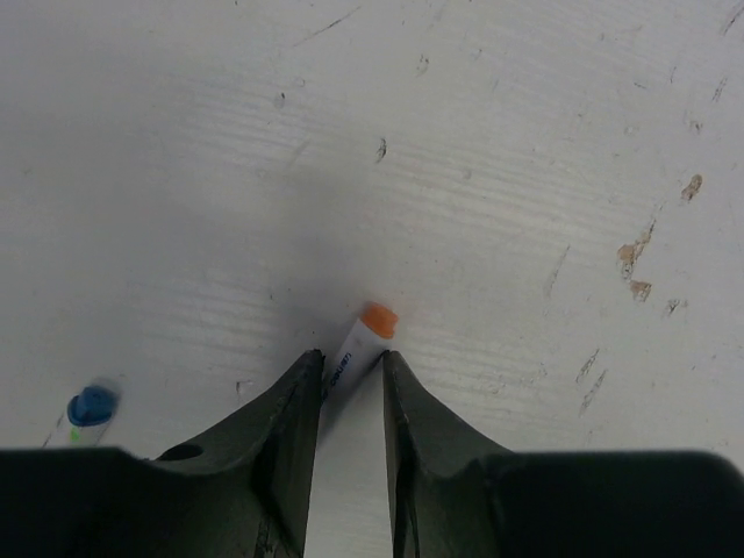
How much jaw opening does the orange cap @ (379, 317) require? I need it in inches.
0.5 inches
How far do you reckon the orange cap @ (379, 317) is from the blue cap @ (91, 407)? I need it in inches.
3.7 inches
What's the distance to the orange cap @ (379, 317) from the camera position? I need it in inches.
5.8 inches
